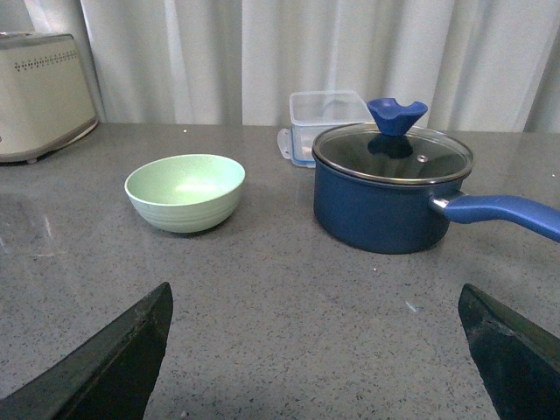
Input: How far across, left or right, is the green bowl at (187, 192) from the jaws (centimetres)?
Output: left by 13.1 centimetres
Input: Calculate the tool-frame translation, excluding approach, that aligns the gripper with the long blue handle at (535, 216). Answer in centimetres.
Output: right by 18.1 centimetres, down by 6.0 centimetres
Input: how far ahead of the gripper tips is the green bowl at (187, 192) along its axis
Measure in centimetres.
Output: 33.4 centimetres
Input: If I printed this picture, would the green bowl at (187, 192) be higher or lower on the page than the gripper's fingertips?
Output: higher
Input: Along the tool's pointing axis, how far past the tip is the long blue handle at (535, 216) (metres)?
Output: 0.145 metres
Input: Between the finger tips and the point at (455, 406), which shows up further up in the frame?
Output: the finger tips
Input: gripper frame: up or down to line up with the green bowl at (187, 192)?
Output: down
